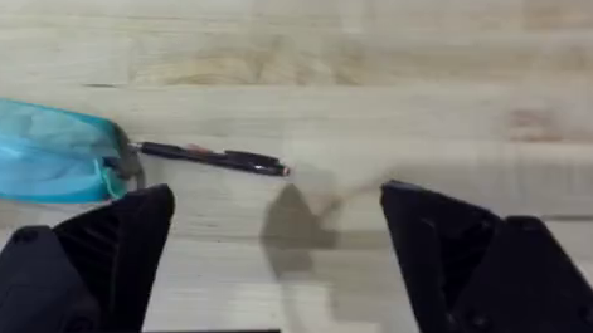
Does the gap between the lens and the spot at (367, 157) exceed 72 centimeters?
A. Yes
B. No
B
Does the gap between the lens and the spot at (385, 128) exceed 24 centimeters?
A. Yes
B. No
A
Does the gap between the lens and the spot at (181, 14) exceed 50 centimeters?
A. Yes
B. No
B
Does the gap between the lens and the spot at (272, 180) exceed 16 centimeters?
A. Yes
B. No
A
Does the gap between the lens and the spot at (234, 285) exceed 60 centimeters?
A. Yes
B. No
B
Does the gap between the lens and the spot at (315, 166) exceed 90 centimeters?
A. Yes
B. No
B
